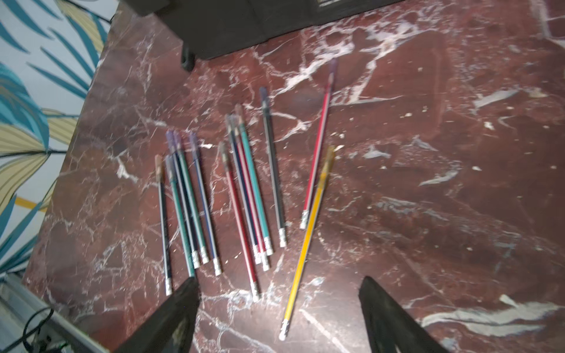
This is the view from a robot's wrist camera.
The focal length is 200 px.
Input: What forward advance puts the fingertips level with the red pencil @ (252, 274)? No need to be exact. Say it as you would aloud.
Output: ninety-five millimetres
Input: From the wrist camera, does the red pencil @ (252, 274) show up left or right of the gripper?
Output: left
